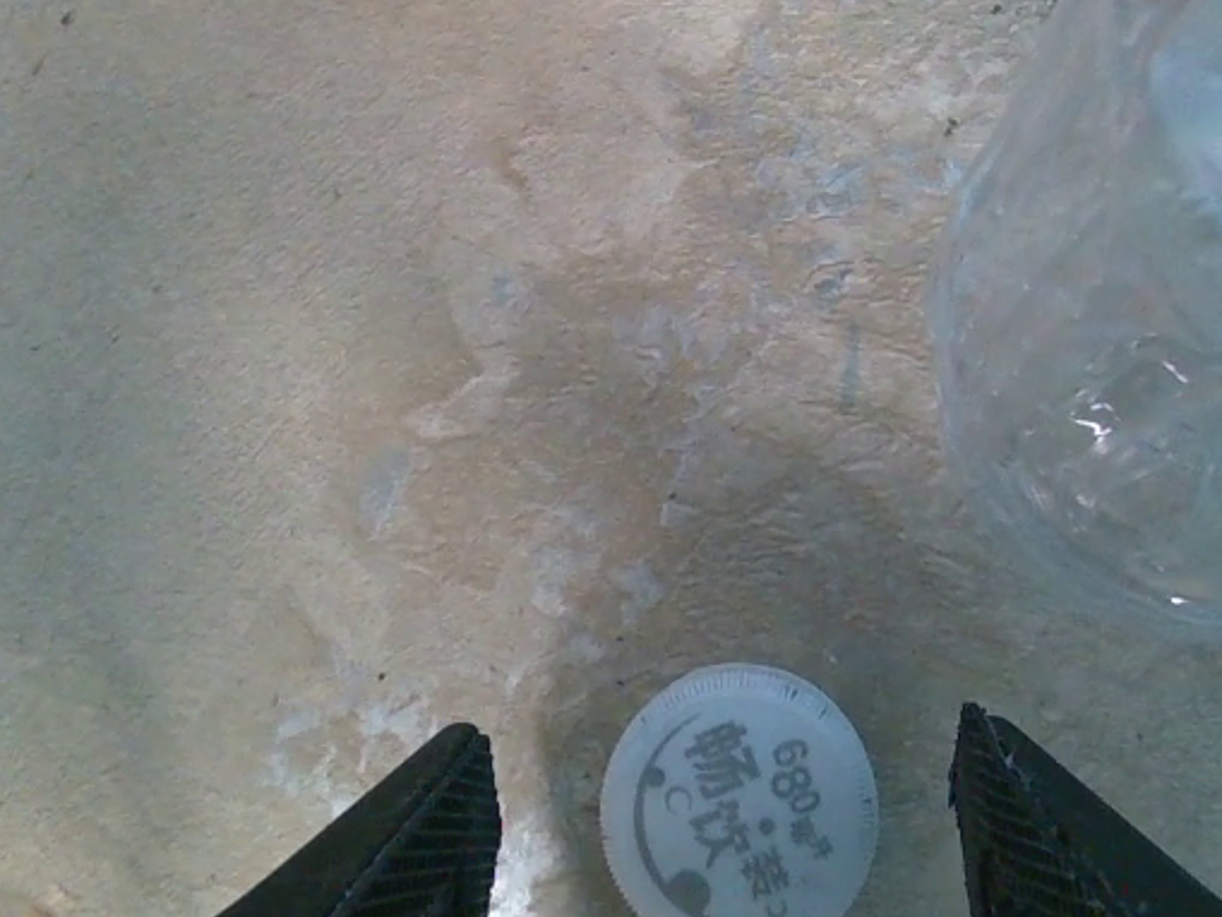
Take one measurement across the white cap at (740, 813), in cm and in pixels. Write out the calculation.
Real span ≈ 2.8 cm
Edge pixels: (601, 813), (877, 813)
Span in the image = 877 − 601 = 276 px
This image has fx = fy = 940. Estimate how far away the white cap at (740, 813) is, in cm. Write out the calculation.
Distance = focal length × real span / span in the image = 940 × 2.8 / 276 = 9.5 cm
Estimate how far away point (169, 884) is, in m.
0.111
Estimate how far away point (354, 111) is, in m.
0.129
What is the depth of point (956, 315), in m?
0.118
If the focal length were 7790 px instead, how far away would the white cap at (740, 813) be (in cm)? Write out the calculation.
Distance = focal length × real span / span in the image = 7790 × 2.8 / 276 = 79.0 cm
